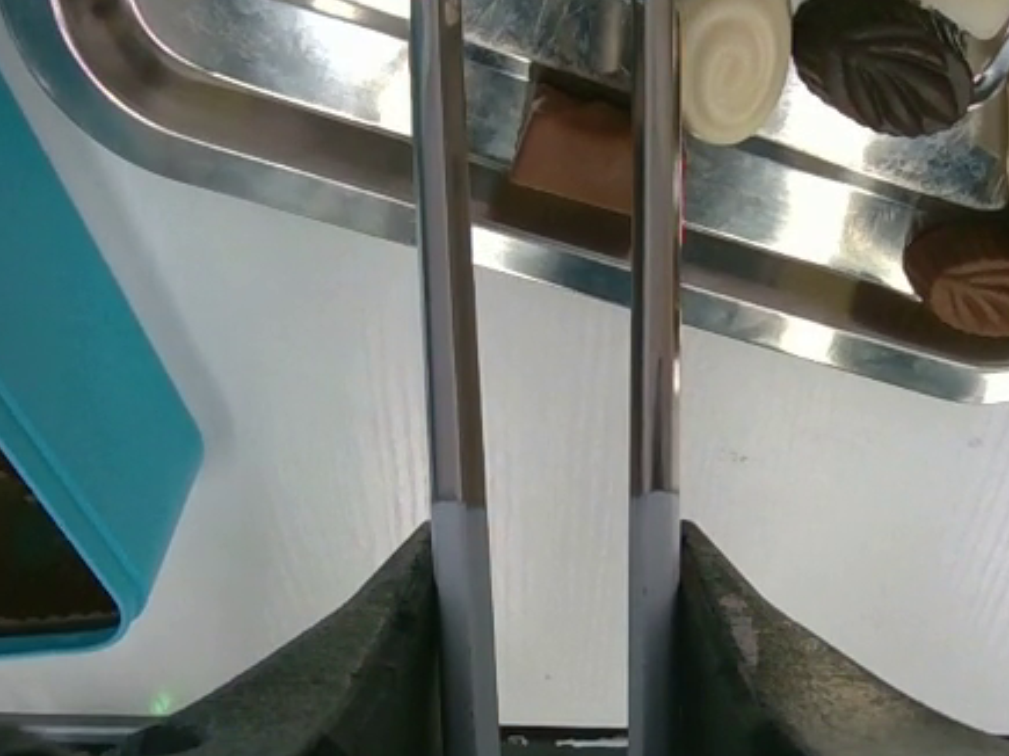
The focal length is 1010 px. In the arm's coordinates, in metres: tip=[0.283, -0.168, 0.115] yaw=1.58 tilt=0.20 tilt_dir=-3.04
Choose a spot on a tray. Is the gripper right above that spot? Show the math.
Tray: at (205, 15)
Where the gripper would land: (570, 221)
Error right in the image ≈ -0.074 m
Error up in the image ≈ 0.044 m
Image right, in the arm's axes = (cos(yaw), sin(yaw)) = (cos(1.58), sin(1.58)) = (-0.009, 1.000)
Image up, in the arm's axes = (-sin(yaw), cos(yaw)) = (-1.000, -0.009)
Move = error right × image right + error up × image up = -0.074 × (-0.009, 1.000) + 0.044 × (-1.000, -0.009) = (-0.043, -0.074) m
Goal = tip + move = (0.283, -0.168) + (-0.043, -0.074) = (0.240, -0.242) m
Length of the move = √((-0.043)² + (-0.074)²) = 0.086 m
Lined up (within 0.02 m)? 0.086 ≥ 0.02, so no
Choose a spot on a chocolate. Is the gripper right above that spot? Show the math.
Chocolate: at (880, 61)
Where the gripper would land: (570, 221)
Error right in the image ≈ 0.060 m
Error up in the image ≈ 0.039 m
Image right, in the arm's axes = (cos(yaw), sin(yaw)) = (cos(1.58), sin(1.58)) = (-0.009, 1.000)
Image up, in the arm's axes = (-sin(yaw), cos(yaw)) = (-1.000, -0.009)
Move = error right × image right + error up × image up = 0.060 × (-0.009, 1.000) + 0.039 × (-1.000, -0.009) = (-0.040, 0.060) m
Goal = tip + move = (0.283, -0.168) + (-0.040, 0.060) = (0.243, -0.108) m
Length of the move = √((-0.040)² + 0.060²) = 0.072 m
Lined up (within 0.02 m)? 0.072 ≥ 0.02, so no
